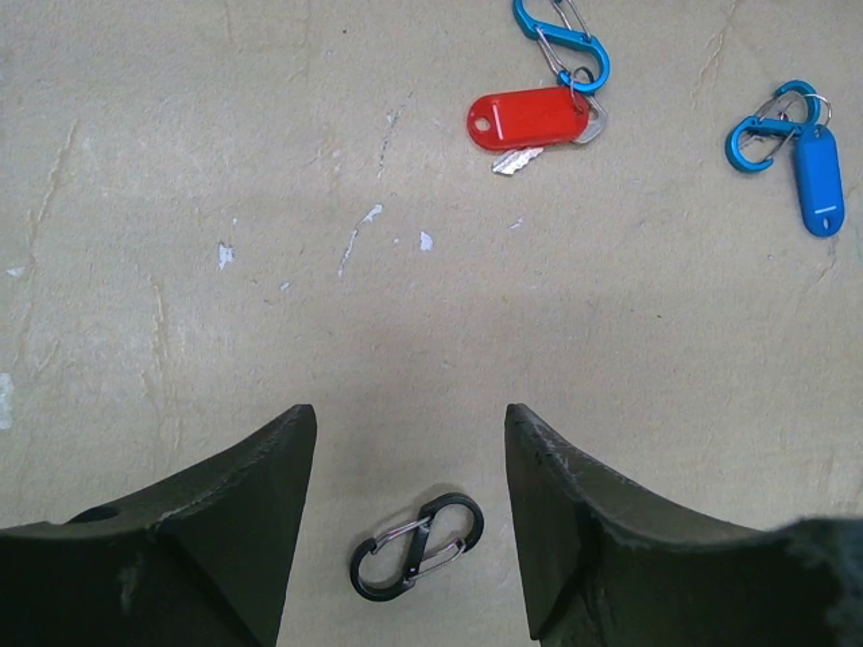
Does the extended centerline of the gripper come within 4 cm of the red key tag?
no
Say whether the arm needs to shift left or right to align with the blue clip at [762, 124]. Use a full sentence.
Horizontally, the blue clip at [762, 124] is offset from the gripper to the right.
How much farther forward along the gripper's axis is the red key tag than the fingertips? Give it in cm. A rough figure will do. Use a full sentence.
In the pointing direction, the distance still to close between the jaws and the red key tag is 12 cm.
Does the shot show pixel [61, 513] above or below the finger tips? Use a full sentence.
Pixel [61, 513] appears below the finger tips in the shot.
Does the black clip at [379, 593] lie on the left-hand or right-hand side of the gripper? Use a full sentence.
The lateral correction needed for the black clip at [379, 593] is to the left.
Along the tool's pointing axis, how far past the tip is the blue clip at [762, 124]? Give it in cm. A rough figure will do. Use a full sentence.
The remaining forward travel before the fingers are even with the blue clip at [762, 124] is 13 cm.
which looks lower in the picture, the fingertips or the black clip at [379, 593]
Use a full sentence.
In the picture, the black clip at [379, 593] appears lower than the fingertips.
